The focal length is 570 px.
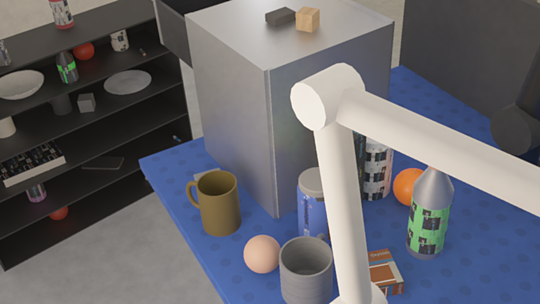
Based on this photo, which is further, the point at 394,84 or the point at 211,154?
the point at 394,84

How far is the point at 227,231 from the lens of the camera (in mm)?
1086

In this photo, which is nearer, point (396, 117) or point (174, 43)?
point (396, 117)

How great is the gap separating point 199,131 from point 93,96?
65.7 centimetres

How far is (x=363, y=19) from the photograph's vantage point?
41.31 inches

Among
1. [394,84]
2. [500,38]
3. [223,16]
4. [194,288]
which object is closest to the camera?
[223,16]

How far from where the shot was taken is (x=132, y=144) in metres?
2.426

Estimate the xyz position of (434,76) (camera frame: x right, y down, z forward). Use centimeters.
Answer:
(42.3, -19.4, 146.4)

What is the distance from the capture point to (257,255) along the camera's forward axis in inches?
38.32

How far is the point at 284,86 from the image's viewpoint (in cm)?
95.6

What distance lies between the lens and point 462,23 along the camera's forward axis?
1.316 m

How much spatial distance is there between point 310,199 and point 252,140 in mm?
167

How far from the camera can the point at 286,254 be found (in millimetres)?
963

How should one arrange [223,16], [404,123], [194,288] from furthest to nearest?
[194,288]
[223,16]
[404,123]

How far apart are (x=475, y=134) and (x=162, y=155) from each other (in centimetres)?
71.6

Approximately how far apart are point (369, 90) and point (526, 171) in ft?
1.930

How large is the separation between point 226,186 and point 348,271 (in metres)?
0.467

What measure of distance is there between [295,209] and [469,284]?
1.152 feet

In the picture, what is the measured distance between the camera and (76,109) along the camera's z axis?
2.121m

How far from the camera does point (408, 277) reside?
98.8 cm

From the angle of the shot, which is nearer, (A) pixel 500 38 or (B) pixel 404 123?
(B) pixel 404 123

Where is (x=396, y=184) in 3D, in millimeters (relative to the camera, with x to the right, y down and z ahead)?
(246, 64, 1105)

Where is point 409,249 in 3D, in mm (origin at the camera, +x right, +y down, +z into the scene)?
(251, 175, 1028)
